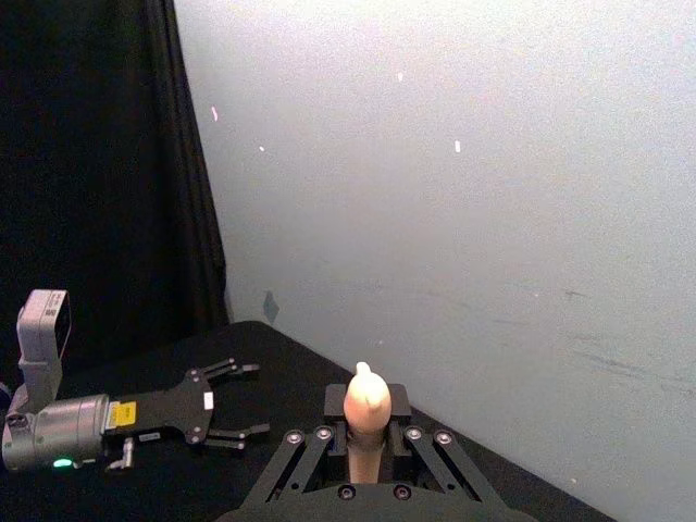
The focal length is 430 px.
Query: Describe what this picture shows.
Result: A gripper at the bottom holds a pale, rounded object upright over a black surface, with a second robot gripper on the left, a black curtain behind it and a plain grey wall to the right.
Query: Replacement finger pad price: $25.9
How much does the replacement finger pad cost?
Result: The replacement finger pad costs $25.9.
Query: Checking: how far is the dark curtain at [98, 164] from pixel [609, 300] in cm? Roughly is fine.
Result: 94
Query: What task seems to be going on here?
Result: Gripping a small object
Query: From where this photo was taken, how far away is pixel [422, 334] in cm? Roughly is fine.
Result: 57
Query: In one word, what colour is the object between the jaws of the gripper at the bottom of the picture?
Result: Beige
Query: If I drew a straight line from pixel [422, 334] to pixel [116, 252], how long would it be in cm? Roughly is fine.
Result: 71
Query: Pixel [533, 128] to pixel [601, 482], how far in cm? Roughly is fine.
Result: 35
